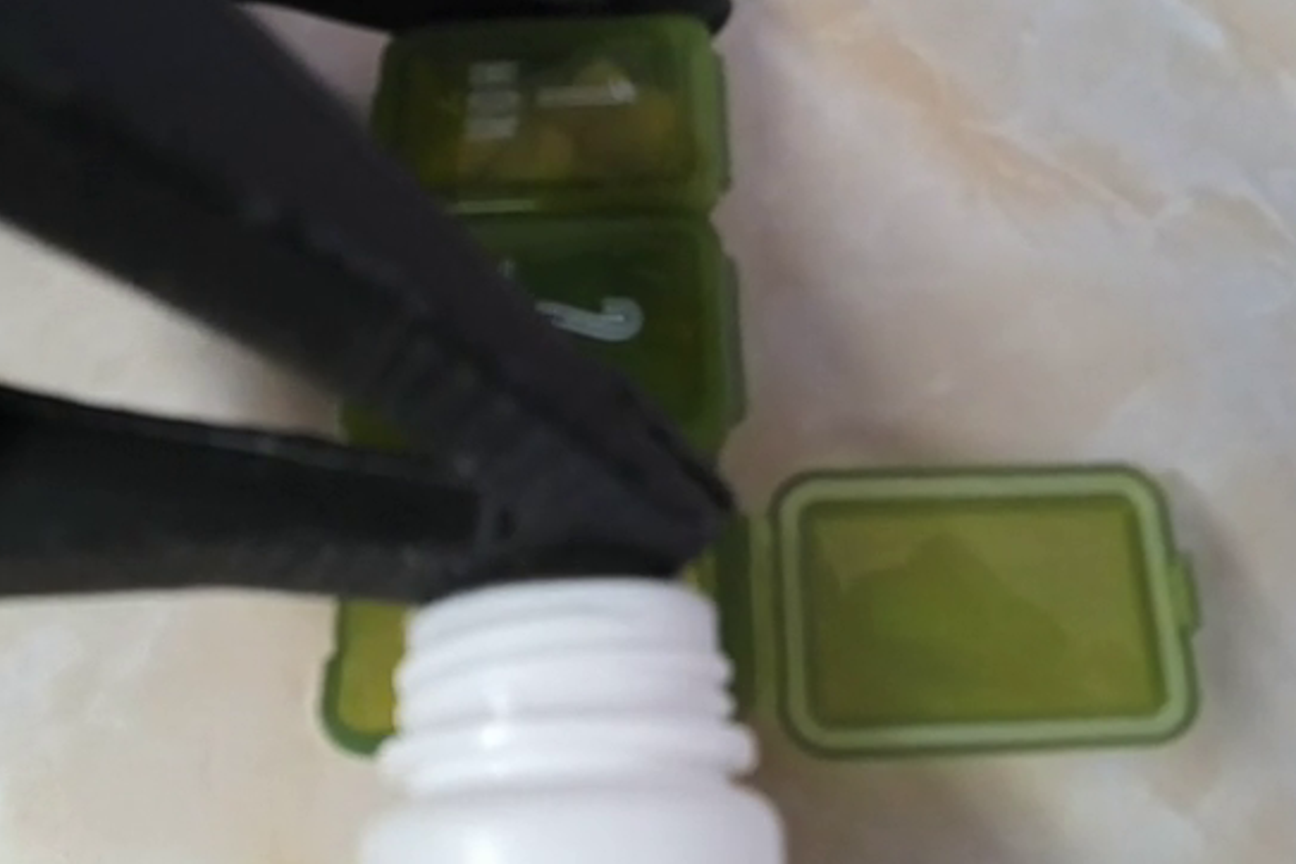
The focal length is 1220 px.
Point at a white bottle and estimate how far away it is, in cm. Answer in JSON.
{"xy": [574, 822], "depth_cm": 7.8}
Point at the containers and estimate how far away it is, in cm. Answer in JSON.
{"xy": [574, 142], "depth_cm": 13.6}
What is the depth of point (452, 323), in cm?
7.2
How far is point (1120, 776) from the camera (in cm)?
12.2
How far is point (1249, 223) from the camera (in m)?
0.149
